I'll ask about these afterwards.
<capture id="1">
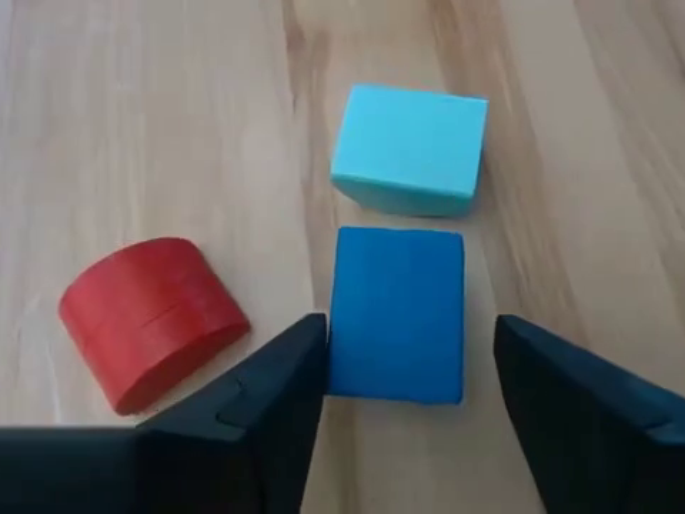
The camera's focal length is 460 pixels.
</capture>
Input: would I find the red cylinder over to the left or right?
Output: left
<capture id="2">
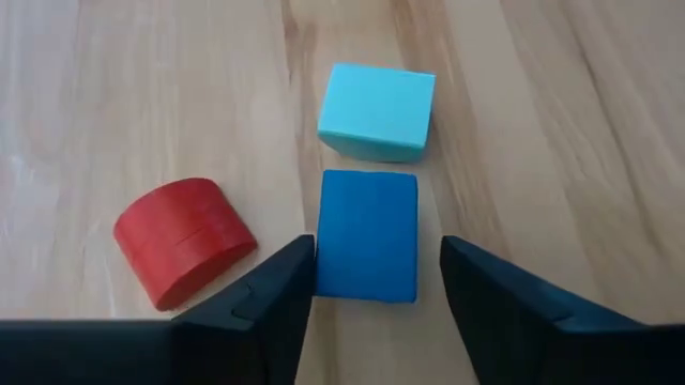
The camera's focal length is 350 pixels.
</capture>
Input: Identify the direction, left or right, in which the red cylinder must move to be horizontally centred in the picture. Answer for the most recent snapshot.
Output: right
